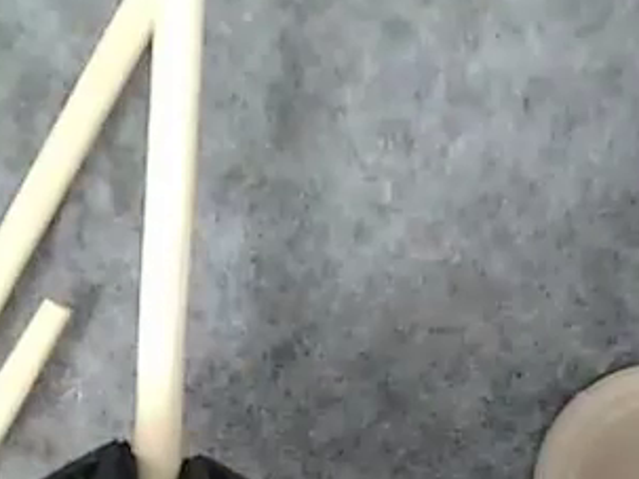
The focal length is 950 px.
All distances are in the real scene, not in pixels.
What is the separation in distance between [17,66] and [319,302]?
5.3 centimetres

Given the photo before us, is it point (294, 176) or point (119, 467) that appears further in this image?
point (294, 176)

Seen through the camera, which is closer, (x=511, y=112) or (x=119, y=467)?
(x=119, y=467)

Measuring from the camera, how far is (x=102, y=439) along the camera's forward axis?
0.449 feet

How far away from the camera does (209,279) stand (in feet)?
0.449

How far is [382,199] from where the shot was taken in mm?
140

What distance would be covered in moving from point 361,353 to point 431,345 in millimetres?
11

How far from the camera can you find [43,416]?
13.5 cm

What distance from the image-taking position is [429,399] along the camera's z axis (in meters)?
0.145

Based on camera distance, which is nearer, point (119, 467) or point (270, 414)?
point (119, 467)

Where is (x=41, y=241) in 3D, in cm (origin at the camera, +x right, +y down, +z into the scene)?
(-3.9, 0.0, 13.1)

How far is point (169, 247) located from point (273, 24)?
0.039 metres

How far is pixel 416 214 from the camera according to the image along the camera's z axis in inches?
5.54

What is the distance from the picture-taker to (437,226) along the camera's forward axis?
0.465 feet

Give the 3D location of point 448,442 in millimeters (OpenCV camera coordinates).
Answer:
(20, 31, 147)

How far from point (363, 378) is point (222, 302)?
0.024 metres

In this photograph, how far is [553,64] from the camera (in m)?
0.141

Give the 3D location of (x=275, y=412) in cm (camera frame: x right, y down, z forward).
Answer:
(-0.7, 2.6, 14.1)

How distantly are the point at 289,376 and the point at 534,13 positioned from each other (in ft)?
0.202

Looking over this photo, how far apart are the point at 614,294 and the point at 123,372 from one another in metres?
0.074

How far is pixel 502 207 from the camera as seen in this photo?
0.469ft
